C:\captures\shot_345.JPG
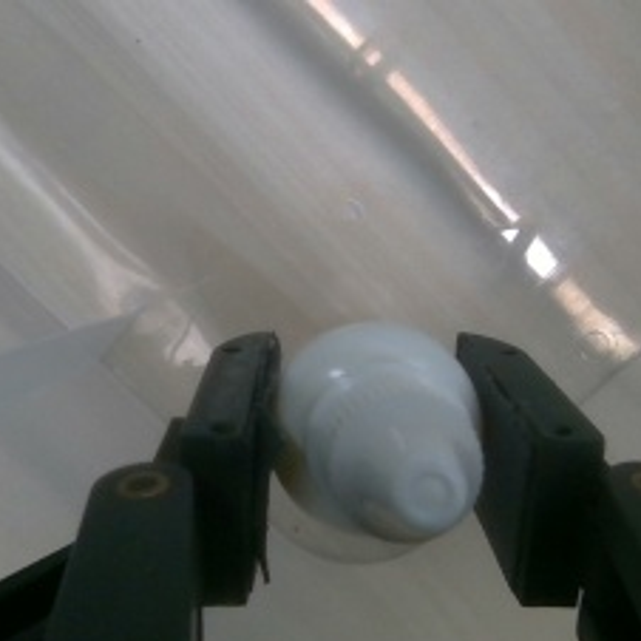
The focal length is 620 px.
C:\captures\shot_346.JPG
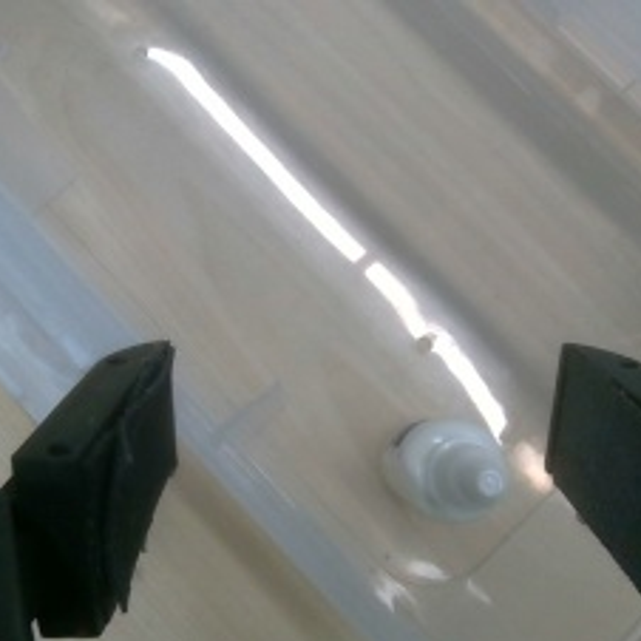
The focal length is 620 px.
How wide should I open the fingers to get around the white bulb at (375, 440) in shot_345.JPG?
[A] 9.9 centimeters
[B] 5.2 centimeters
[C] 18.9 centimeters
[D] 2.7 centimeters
D

